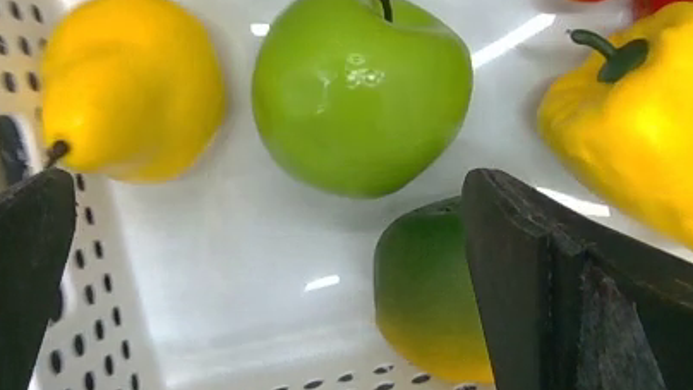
At which pixel can you see a green apple, and how far away, in centimeters? -> <359, 88>, 21.7cm
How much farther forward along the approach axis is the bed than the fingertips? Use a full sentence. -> I can't answer that: there isn't a bed in the photo.
How far does the hand need to go straight ahead to be even with the yellow pepper? Use a full sentence. -> Measured along the approach axis, the fingertips are short of the yellow pepper by 4.3cm.
